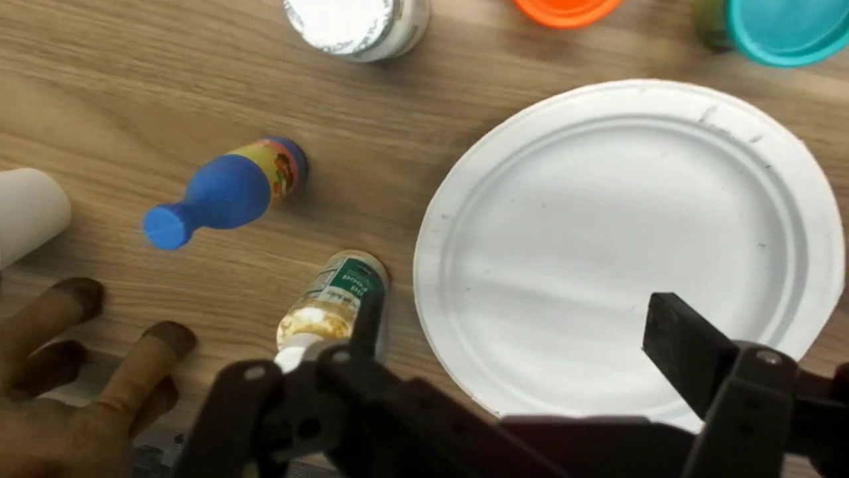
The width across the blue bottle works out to 1.2 in.
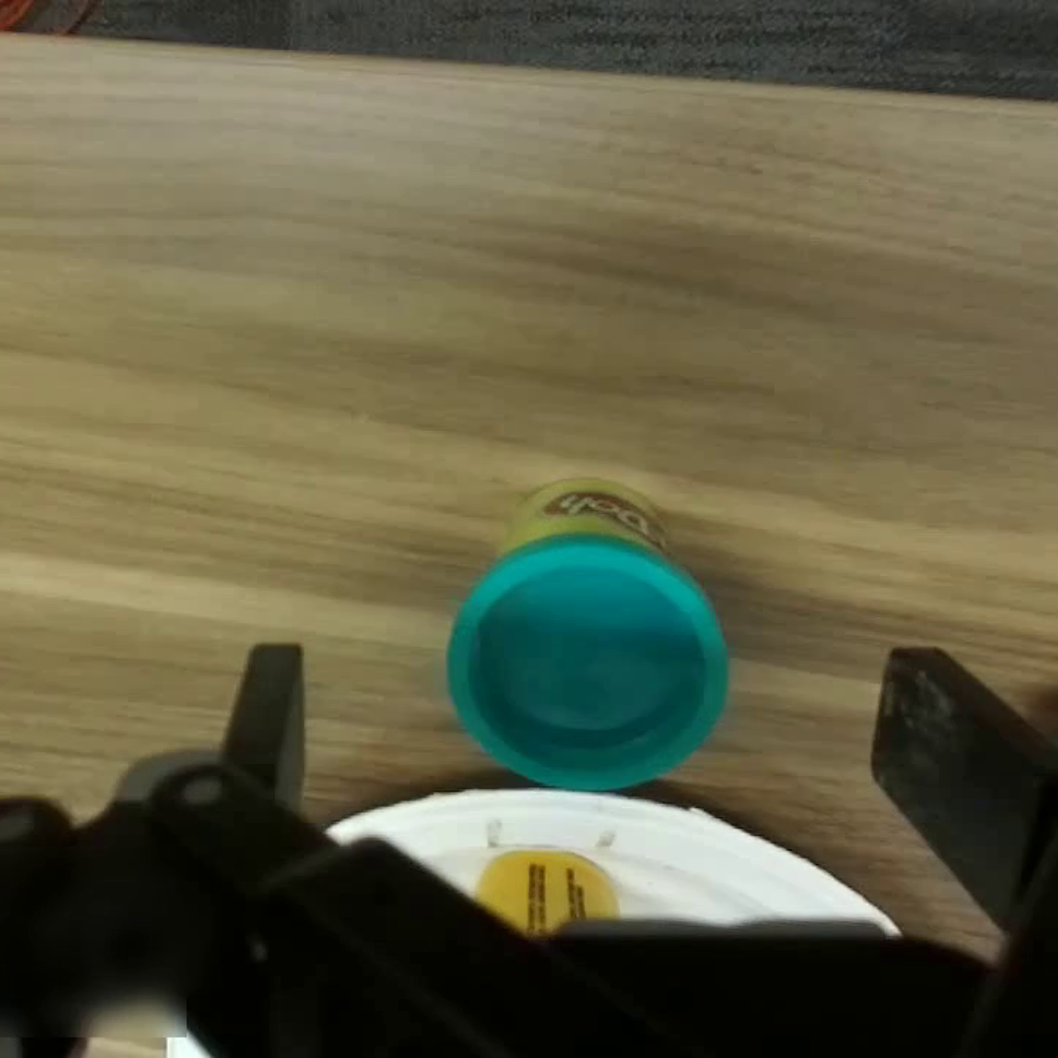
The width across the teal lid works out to 2.0 in.
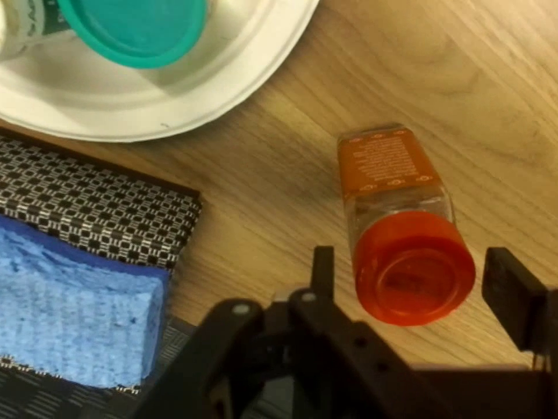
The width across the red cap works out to 1.6 in.
